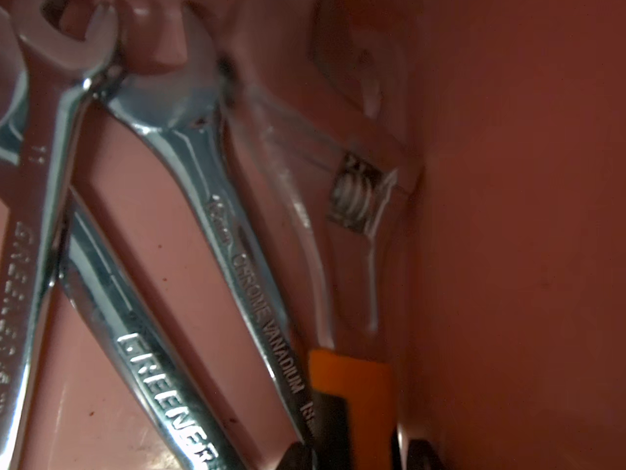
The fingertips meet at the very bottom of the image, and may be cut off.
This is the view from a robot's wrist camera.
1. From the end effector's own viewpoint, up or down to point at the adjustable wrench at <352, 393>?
up
